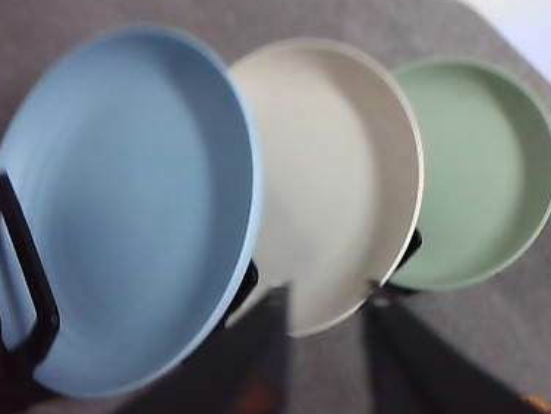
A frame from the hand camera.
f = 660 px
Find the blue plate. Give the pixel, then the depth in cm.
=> <126, 206>, 38.8 centimeters
